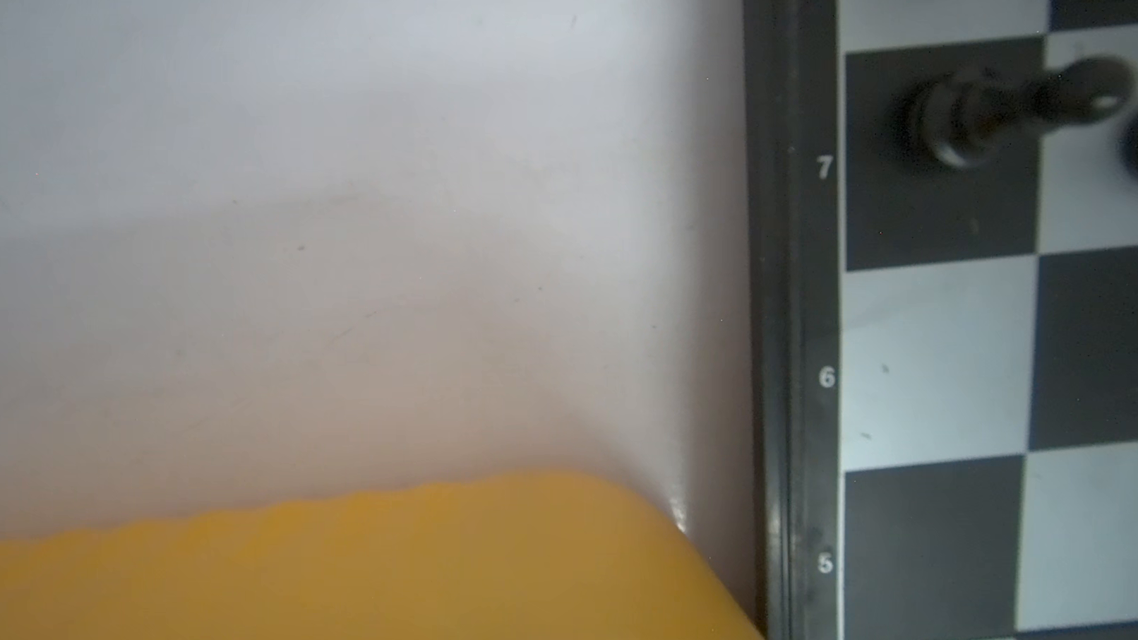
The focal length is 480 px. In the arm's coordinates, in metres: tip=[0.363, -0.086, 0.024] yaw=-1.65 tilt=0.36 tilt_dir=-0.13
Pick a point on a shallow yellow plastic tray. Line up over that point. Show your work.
Shallow yellow plastic tray: at (558, 551)
Where the gripper would land: (514, 517)
Error right in the picture ≈ 0.006 m
Error up in the picture ≈ 0.016 m (measured in the arm's xy plane; from this camera angle, the point appears below the landing spot)
Picture right, in the arm's axes = (cos(yaw), sin(yaw)) = (cos(-1.65), sin(-1.65)) = (-0.079, -0.997)
Picture up, in the arm's axes = (-sin(yaw), cos(yaw)) = (0.997, -0.079)
Move = error right × picture right + error up × picture up = 0.006 × (-0.079, -0.997) + 0.016 × (0.997, -0.079) = (0.015, -0.007) m
New position = tip + move = (0.363, -0.086) + (0.015, -0.007) = (0.378, -0.093) m
Length of the move = √(0.015² + (-0.007)²) = 0.017 m
Lined up to begin with (within 0.02 m)? 0.017 < 0.02, so yes
